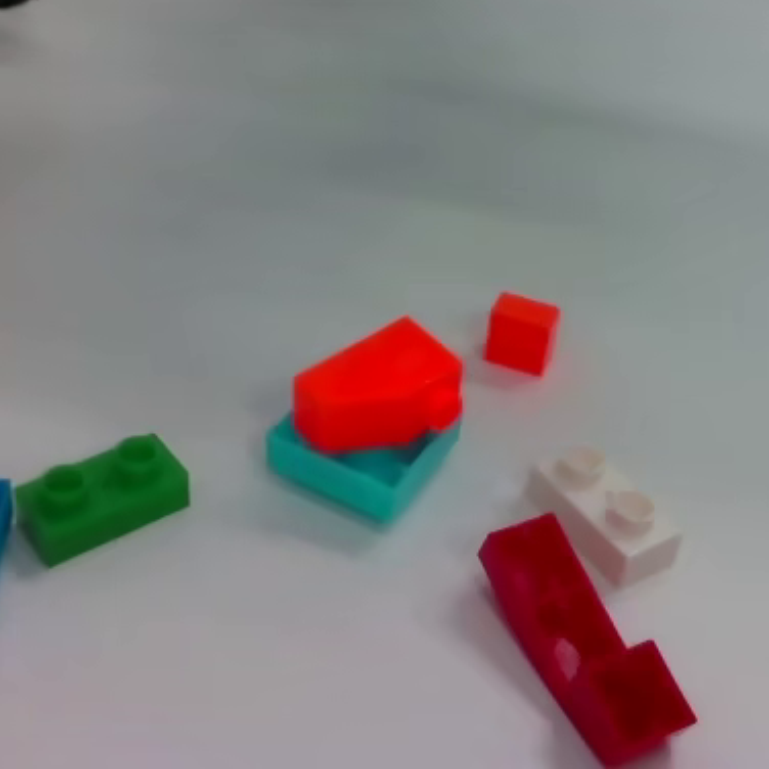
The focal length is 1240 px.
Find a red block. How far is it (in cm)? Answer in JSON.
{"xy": [393, 389], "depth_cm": 25.9}
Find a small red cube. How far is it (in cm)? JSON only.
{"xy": [520, 334], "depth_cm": 30.4}
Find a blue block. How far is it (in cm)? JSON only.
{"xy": [375, 483], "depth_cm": 25.4}
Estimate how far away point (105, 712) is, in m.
0.220
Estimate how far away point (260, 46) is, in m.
0.450
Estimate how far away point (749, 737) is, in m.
0.226
